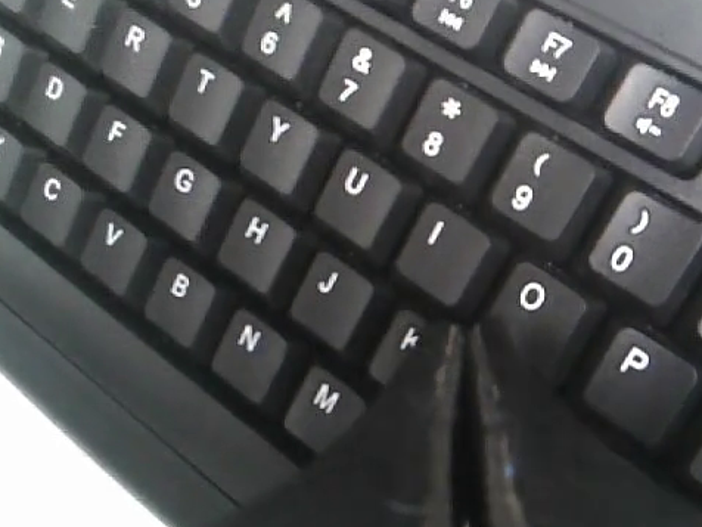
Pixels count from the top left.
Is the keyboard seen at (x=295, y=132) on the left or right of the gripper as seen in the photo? left
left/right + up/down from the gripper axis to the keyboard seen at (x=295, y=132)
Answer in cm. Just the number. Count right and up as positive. (-3.1, 3.9)
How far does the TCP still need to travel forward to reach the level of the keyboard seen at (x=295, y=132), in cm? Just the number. 3.3
